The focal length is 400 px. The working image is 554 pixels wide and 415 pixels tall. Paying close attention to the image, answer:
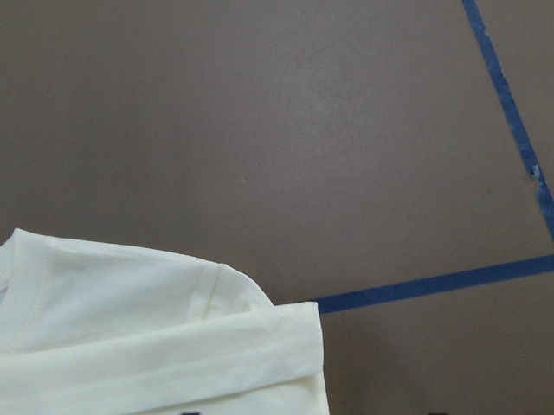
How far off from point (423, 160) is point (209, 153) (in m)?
0.147

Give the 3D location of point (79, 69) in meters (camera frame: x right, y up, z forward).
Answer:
(-0.149, 0.102, 0.299)

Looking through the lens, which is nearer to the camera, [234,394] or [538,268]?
[234,394]

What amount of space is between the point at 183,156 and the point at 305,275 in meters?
0.116

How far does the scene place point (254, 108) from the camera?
0.939ft

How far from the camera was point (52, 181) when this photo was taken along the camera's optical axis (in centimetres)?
27.3

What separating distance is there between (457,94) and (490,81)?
0.027m

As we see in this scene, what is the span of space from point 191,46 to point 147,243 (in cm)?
15.3

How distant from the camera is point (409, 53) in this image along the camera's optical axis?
0.974ft

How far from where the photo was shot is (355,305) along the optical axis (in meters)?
0.244

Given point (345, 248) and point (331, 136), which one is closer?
point (345, 248)

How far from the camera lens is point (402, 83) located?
0.950ft

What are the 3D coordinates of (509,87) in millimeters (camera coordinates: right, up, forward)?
(166, 85, 286)

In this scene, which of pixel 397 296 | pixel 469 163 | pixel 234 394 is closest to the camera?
pixel 234 394

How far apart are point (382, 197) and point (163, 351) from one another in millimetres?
165

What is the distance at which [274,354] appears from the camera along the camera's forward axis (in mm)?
225

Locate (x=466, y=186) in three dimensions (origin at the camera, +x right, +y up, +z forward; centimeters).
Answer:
(12.5, 1.3, 26.5)

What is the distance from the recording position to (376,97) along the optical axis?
11.29 inches

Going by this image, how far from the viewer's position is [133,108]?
288 millimetres

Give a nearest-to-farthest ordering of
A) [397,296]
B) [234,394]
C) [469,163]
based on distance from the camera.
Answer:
[234,394], [397,296], [469,163]

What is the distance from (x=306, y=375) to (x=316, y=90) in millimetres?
191

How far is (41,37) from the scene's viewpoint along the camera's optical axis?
1.012 ft

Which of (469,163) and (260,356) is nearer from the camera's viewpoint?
(260,356)
